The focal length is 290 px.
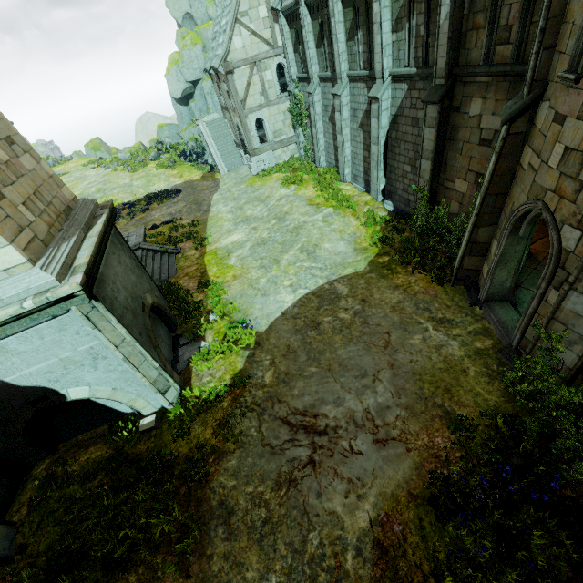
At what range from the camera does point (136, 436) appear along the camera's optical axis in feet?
26.9

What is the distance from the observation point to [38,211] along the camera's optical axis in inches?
269

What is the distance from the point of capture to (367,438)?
7328 millimetres

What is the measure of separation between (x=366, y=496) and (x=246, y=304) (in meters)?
7.65

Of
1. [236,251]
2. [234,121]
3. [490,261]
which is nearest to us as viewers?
[490,261]

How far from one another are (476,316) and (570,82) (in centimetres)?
624

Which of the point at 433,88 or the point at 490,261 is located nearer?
the point at 490,261

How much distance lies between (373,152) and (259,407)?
515 inches

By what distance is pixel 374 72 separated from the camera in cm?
1320

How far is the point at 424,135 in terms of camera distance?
1129 cm

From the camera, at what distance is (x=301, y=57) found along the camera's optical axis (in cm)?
1956

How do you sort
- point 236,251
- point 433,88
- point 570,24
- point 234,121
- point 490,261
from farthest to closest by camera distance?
point 234,121 → point 236,251 → point 433,88 → point 490,261 → point 570,24

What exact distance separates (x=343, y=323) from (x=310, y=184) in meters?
12.3

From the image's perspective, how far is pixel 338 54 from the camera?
1477 centimetres

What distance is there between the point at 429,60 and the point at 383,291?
8.52 meters

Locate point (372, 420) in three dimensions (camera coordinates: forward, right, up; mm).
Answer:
(7629, 2110, -3373)

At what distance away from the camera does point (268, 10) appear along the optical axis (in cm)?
1900

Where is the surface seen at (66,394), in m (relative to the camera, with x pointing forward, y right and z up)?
(7.47, -5.75, -2.65)

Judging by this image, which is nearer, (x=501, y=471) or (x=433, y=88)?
(x=501, y=471)

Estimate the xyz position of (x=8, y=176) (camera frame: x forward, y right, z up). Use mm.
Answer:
(6410, -6220, 2534)

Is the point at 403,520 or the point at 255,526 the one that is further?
the point at 255,526

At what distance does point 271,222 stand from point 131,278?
352 inches

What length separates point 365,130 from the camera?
1552cm
